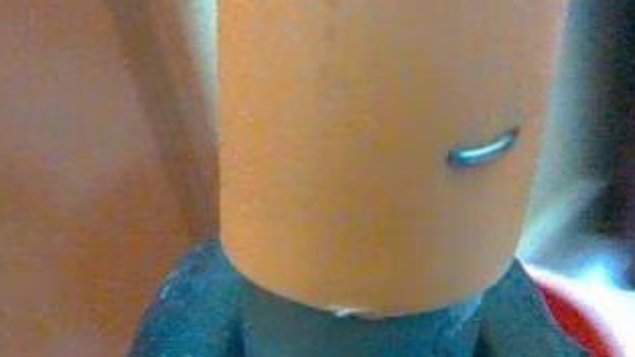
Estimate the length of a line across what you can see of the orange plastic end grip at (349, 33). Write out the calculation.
Actual size: about 2.4 cm
Edges: (220, 33), (558, 33)
Size in pixels = 558 - 220 = 338 px
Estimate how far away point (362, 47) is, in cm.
5.4
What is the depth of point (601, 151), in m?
0.93
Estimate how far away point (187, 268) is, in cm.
8.3
